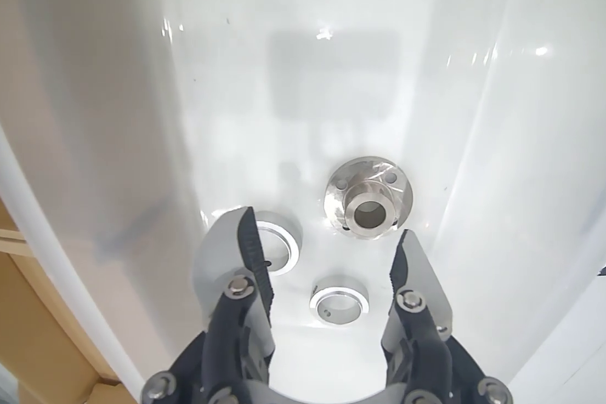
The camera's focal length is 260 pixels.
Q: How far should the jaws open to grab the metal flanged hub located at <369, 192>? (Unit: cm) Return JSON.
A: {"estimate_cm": 5.5}
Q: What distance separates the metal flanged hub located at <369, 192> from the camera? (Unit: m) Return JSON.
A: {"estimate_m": 0.147}
